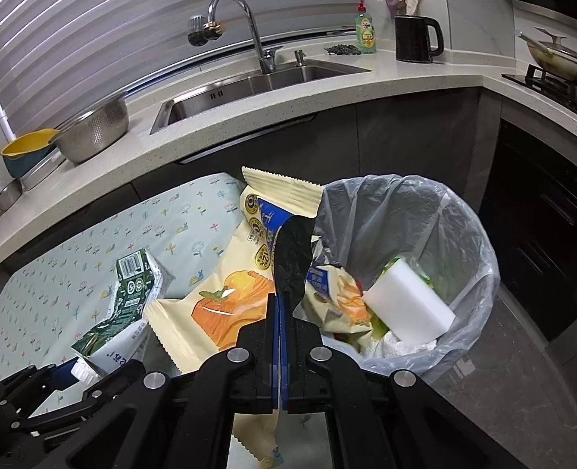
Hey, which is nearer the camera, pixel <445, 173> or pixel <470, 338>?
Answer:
pixel <470, 338>
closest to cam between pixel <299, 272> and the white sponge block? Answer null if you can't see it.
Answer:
pixel <299, 272>
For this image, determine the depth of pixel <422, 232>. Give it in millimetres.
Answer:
340mm
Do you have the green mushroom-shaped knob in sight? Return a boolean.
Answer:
false
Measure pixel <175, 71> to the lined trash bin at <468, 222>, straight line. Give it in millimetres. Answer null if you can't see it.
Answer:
1053mm
